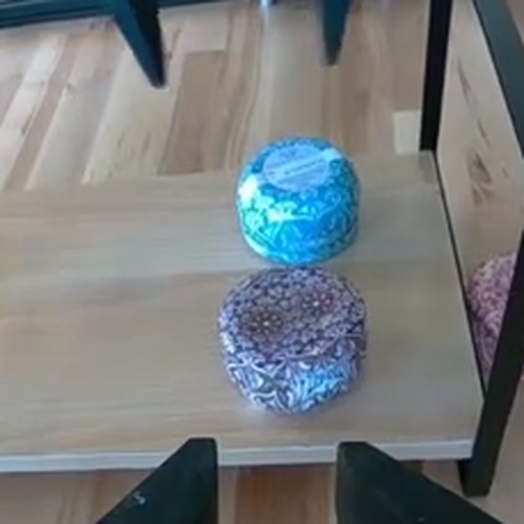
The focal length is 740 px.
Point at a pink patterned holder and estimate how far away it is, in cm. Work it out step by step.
Location: (294, 319)
Opposite edges: (291, 268), (291, 413)
Apparent span = 413 − 268 = 145 px
Actual span ≈ 6.3 cm
Depth = focal length × actual span / apparent span = 740 × 6.3 / 145 = 32.2 cm
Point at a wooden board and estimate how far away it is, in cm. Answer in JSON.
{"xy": [56, 374], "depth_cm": 36.4}
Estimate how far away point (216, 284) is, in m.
0.385
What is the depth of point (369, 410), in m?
0.322
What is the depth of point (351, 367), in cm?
31.1
